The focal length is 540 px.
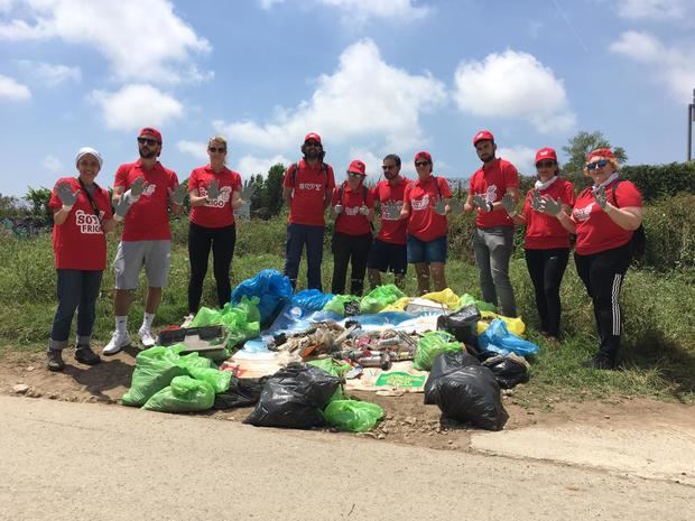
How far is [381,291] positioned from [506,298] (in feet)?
4.78

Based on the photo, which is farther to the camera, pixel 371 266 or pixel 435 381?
pixel 371 266

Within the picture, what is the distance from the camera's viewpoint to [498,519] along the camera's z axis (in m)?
2.44

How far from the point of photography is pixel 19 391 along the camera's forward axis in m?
4.54

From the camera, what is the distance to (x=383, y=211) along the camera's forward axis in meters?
6.84

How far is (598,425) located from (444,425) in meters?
1.07

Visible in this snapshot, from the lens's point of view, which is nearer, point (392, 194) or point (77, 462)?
point (77, 462)

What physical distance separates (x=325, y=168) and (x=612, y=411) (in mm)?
4113

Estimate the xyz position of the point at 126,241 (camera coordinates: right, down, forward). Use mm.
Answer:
(-2171, -187, 5293)

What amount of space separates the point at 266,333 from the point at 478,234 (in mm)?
2619

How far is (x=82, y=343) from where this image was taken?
201 inches

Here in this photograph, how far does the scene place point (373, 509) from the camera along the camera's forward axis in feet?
8.28

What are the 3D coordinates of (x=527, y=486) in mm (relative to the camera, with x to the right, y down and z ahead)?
(919, 1156, 2756)

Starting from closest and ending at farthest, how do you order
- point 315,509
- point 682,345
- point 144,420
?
point 315,509
point 144,420
point 682,345

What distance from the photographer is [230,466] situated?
2969mm

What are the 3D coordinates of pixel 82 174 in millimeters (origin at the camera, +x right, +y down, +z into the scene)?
(-2394, -780, 4875)

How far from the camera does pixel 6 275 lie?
308 inches

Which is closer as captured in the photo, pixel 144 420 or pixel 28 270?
pixel 144 420

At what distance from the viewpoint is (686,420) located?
386 centimetres

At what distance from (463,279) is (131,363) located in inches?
238

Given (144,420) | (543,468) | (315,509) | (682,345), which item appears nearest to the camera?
(315,509)

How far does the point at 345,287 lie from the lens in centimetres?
799

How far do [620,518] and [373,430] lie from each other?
1664mm
